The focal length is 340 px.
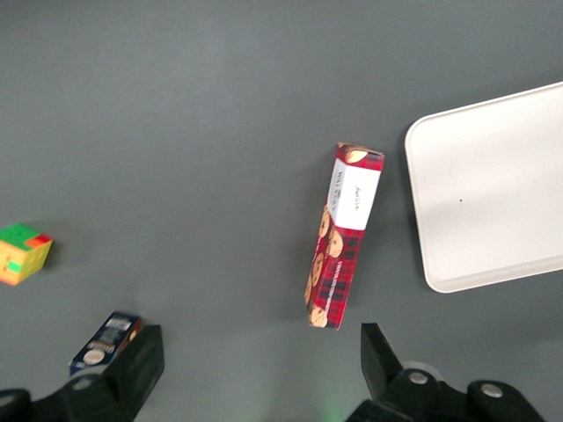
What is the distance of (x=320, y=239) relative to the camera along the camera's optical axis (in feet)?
1.603

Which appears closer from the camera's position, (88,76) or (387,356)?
(387,356)

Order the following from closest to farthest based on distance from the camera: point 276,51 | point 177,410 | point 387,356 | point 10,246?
point 387,356 < point 276,51 < point 10,246 < point 177,410

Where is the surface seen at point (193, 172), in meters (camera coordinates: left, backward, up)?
(0.128, -0.479, 0.060)

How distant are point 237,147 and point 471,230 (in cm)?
35.7

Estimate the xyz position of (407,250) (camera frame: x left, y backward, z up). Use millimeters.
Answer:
(-184, -508, -52)

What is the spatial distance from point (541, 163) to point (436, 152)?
146 millimetres

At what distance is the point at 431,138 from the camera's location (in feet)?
1.498

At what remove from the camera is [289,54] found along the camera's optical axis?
16.99 inches

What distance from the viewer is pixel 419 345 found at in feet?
1.826

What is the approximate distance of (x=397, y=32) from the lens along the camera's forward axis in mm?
422

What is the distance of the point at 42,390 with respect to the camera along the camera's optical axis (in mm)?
599

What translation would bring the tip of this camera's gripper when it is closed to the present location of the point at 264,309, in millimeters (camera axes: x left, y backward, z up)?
(19, -378, -96)

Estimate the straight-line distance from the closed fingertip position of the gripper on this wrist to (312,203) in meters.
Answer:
0.337

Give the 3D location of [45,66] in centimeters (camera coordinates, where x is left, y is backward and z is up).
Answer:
(31.0, -44.1, 19.4)

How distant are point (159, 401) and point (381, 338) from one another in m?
0.609

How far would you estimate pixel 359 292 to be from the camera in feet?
1.740

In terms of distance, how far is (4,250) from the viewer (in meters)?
0.462

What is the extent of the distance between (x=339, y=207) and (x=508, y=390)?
31.4cm

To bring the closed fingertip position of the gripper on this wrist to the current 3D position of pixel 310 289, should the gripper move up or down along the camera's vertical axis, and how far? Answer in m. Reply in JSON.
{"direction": "down", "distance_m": 0.052}

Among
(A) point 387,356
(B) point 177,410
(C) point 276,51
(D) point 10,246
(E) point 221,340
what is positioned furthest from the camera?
(B) point 177,410

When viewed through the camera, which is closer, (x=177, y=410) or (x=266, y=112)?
(x=266, y=112)

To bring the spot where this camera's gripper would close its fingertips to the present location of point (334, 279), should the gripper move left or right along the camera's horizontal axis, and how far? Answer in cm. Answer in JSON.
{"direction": "right", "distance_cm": 7.5}

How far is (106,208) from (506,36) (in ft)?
1.903

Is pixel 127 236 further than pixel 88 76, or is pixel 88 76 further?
pixel 127 236

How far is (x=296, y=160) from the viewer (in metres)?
0.471

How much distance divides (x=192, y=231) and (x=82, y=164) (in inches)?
7.03
